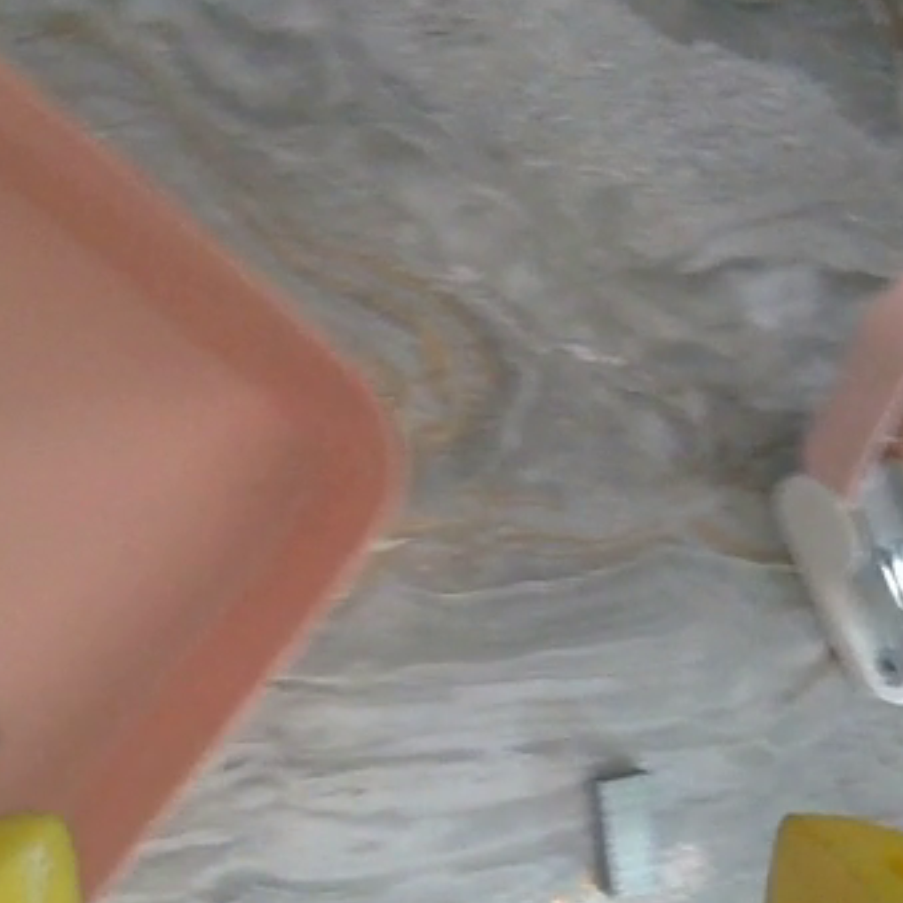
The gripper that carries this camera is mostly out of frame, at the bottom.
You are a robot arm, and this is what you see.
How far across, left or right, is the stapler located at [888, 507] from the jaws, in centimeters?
10.7 centimeters right

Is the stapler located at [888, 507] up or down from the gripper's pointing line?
down

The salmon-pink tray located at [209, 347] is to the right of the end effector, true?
no

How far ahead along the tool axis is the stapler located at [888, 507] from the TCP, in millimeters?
about 145 millimeters

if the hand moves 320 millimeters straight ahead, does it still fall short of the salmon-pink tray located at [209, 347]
no

